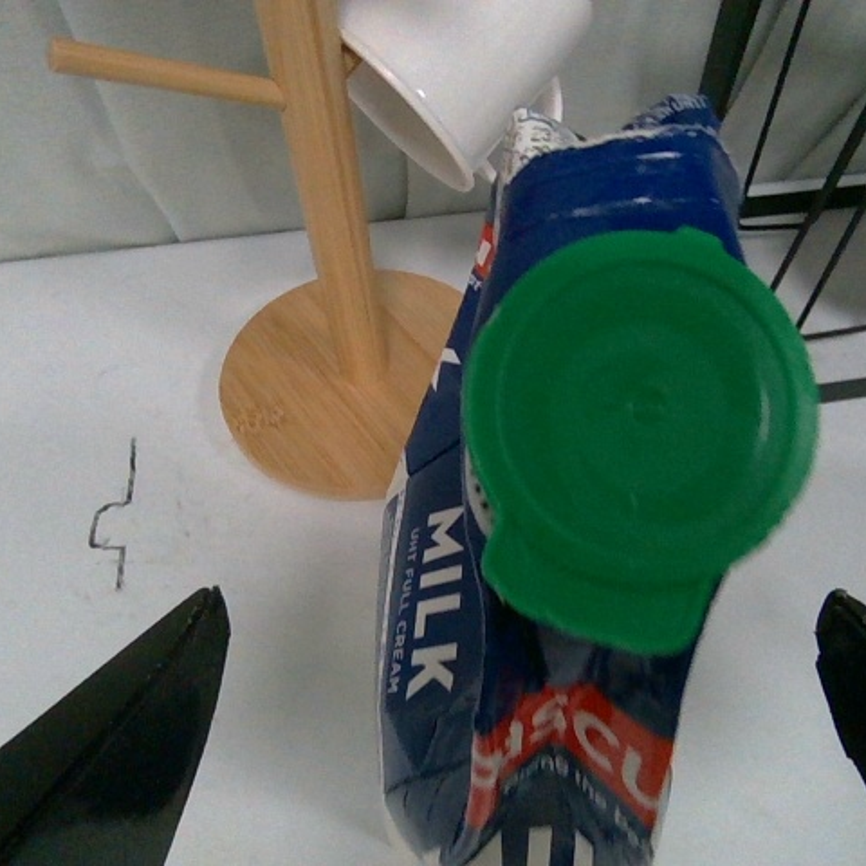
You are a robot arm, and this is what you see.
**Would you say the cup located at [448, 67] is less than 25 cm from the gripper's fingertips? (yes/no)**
Yes.

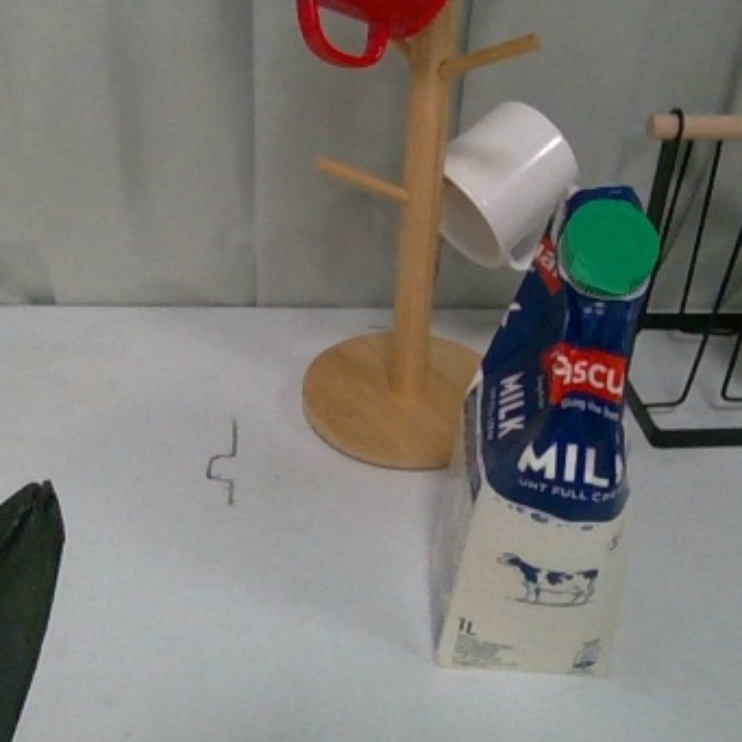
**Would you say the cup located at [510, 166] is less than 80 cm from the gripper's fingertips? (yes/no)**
Yes.

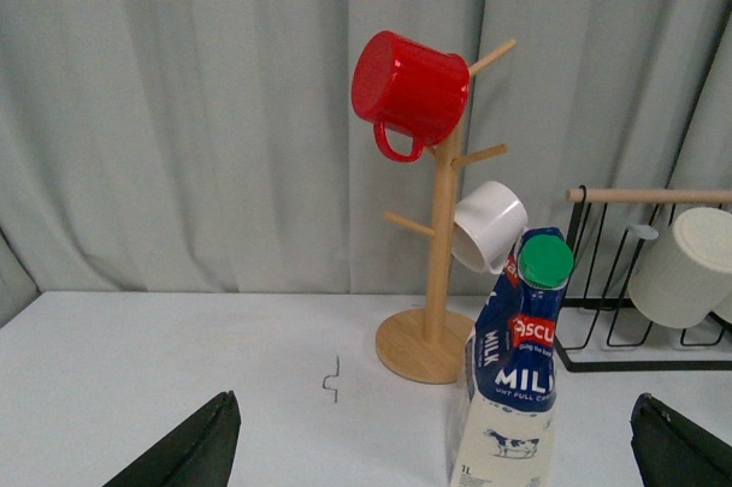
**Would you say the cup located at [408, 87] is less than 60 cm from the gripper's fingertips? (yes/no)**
Yes.

